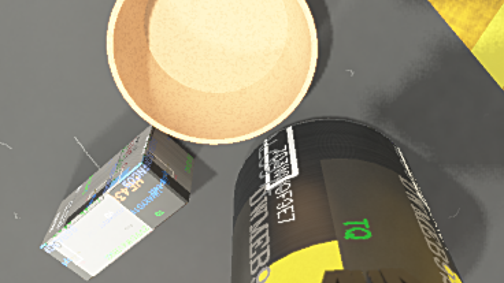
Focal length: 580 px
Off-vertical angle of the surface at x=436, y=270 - 0°
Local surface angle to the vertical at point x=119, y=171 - 1°
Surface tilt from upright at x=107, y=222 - 90°
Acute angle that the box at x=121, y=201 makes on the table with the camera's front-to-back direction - 48°
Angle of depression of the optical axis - 60°
